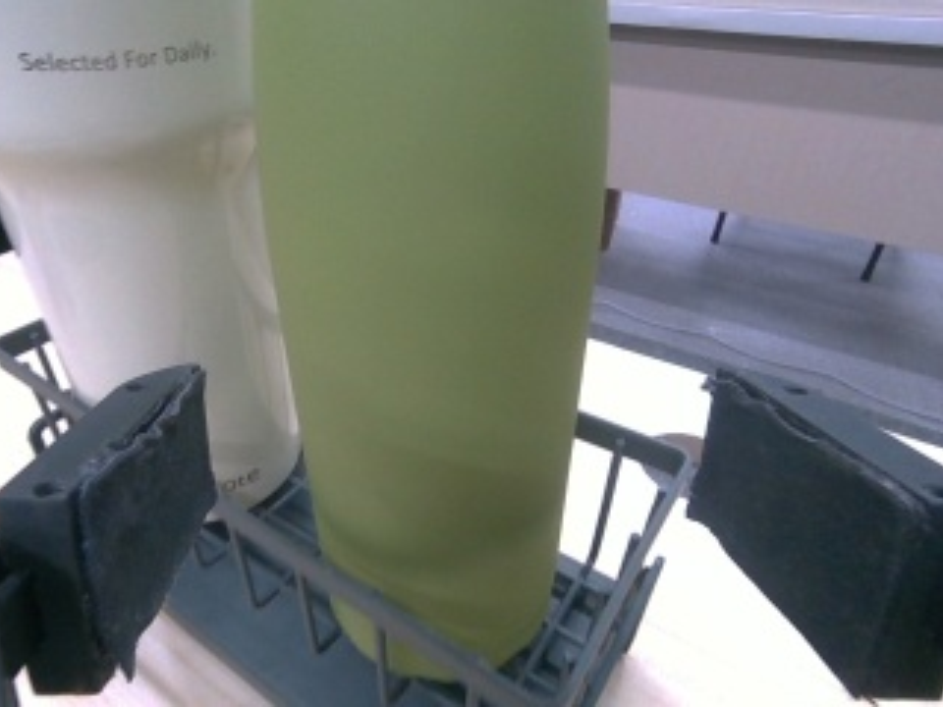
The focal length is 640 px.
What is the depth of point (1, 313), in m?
0.457
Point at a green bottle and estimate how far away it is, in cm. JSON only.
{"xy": [431, 98], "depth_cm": 9.8}
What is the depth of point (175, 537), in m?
0.085
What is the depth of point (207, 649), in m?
0.245
